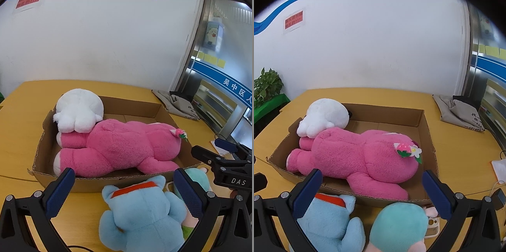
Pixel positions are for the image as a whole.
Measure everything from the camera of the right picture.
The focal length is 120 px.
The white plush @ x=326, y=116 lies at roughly 351 mm from the camera.
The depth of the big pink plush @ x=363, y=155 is 255 mm.
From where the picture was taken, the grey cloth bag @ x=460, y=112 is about 557 mm away.
